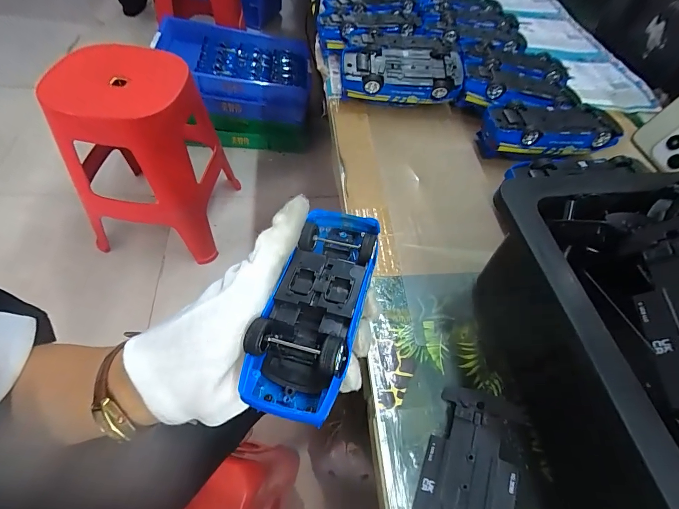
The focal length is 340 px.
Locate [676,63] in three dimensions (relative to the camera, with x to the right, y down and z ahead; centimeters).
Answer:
(46.0, -26.1, 46.2)

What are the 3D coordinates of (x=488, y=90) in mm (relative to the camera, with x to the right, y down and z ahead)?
(159, -175, 361)

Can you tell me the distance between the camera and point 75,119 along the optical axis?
722mm

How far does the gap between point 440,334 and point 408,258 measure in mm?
67

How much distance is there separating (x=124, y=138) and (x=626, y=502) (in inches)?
37.12

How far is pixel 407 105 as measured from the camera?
0.39 metres

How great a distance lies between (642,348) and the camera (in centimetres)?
15.9

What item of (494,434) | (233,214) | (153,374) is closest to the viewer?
(153,374)

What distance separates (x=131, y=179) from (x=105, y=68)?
0.47 metres

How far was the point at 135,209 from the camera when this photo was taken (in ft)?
2.92

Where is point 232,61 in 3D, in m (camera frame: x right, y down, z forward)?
(-0.404, -0.731, 1.282)

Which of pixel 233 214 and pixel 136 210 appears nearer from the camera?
pixel 136 210

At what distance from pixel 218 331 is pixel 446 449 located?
0.495 feet

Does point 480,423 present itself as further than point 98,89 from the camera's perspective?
No

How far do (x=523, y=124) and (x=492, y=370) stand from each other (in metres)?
0.24

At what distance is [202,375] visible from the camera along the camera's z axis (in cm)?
18.1

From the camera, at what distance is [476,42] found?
1.393 ft

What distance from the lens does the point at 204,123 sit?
3.424 ft

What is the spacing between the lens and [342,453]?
63.8 cm

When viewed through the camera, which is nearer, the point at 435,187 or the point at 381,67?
the point at 435,187

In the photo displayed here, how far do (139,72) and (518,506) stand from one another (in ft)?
3.42

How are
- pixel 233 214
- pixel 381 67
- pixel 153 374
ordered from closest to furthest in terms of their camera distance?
pixel 153 374 → pixel 381 67 → pixel 233 214

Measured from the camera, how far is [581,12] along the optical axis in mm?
960
